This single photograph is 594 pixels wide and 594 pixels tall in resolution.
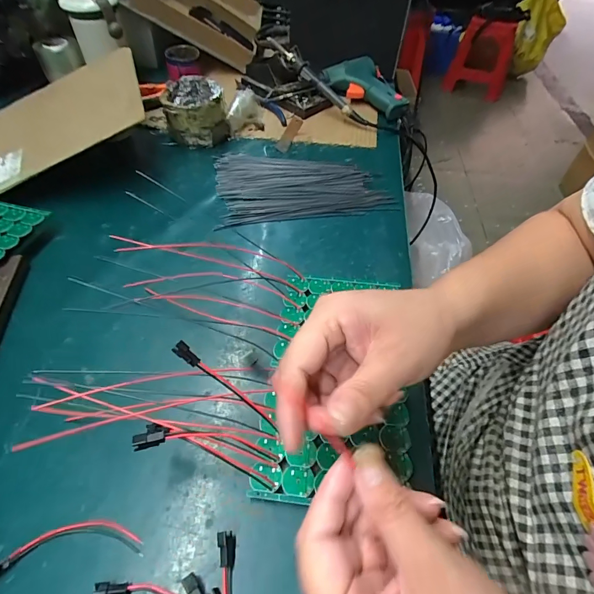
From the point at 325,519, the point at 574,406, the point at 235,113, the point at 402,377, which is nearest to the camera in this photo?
the point at 325,519

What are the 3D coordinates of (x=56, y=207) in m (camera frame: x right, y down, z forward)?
(-0.293, -0.109, 0.460)

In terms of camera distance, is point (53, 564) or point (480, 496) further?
point (480, 496)

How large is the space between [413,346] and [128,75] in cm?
51.0

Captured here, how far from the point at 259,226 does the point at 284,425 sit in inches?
11.25

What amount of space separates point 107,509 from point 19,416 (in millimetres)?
107

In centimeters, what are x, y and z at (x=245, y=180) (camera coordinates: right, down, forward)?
(-6.6, -14.9, 48.5)

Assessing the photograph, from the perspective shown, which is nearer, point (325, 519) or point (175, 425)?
point (325, 519)

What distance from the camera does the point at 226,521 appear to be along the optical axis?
0.812ft

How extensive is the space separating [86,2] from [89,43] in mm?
57

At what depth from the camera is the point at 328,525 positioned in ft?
0.552

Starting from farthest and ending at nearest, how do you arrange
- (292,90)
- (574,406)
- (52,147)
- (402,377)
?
(292,90)
(52,147)
(574,406)
(402,377)

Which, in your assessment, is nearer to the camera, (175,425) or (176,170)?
(175,425)

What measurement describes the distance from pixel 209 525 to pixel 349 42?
2.775 feet

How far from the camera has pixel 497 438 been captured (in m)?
0.327

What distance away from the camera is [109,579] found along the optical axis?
0.228 m

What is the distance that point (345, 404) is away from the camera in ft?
0.596

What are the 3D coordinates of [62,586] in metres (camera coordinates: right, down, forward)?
(-0.141, 0.175, 0.228)

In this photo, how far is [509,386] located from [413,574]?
286 millimetres

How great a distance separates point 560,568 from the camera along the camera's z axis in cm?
20.6

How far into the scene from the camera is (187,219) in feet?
1.444

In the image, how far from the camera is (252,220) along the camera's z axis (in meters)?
0.444

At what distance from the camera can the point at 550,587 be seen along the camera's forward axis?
0.676 feet
